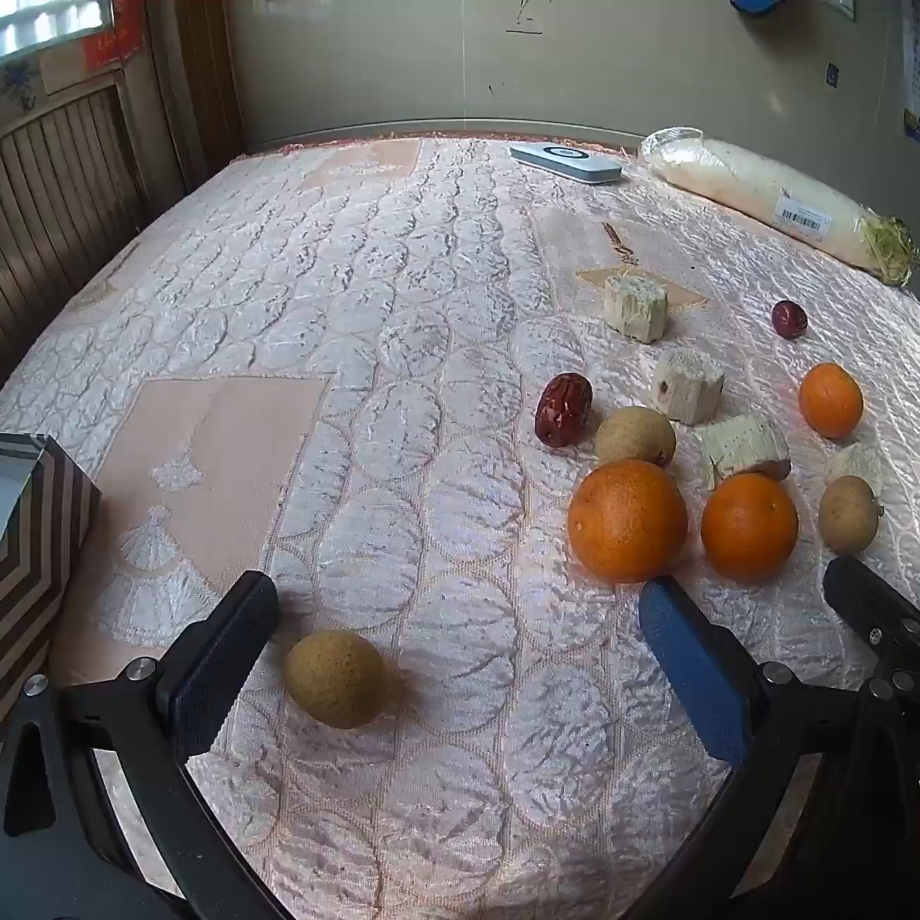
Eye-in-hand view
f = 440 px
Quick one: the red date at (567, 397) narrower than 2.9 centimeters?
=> Yes.
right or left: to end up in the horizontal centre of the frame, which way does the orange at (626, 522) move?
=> Left.
